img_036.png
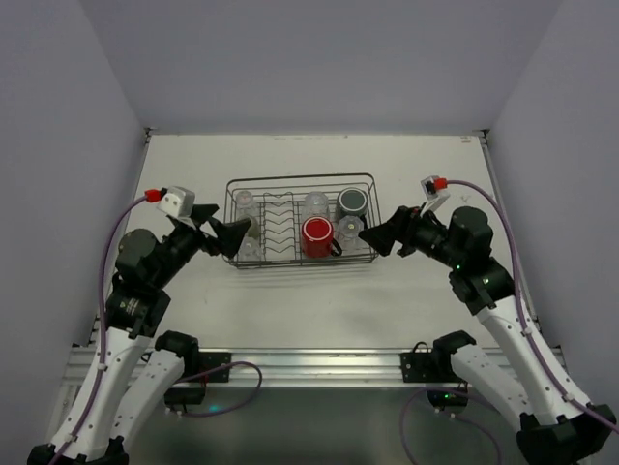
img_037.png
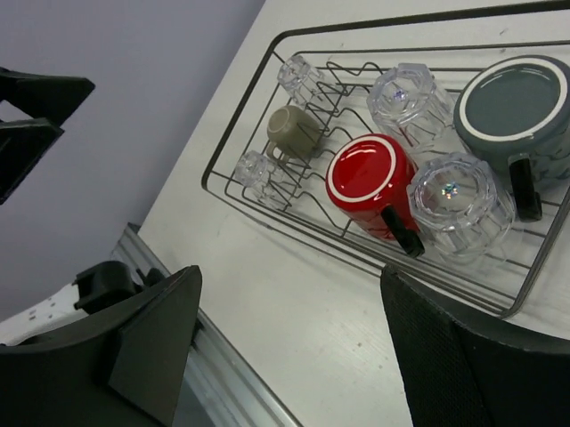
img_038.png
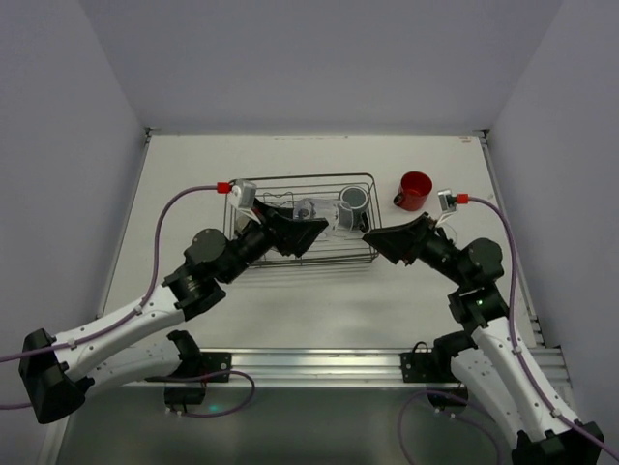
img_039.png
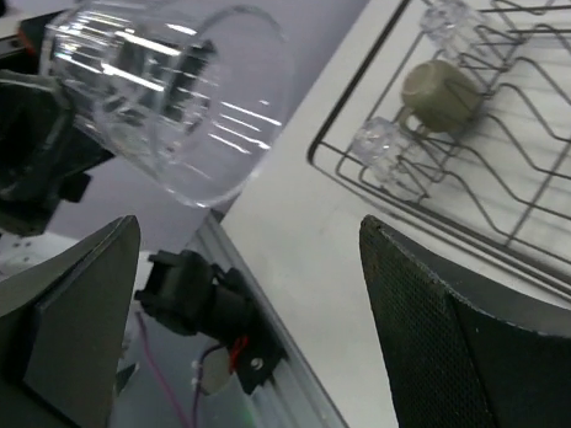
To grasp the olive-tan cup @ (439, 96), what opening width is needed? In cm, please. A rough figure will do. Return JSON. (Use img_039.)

{"estimate_cm": 8}

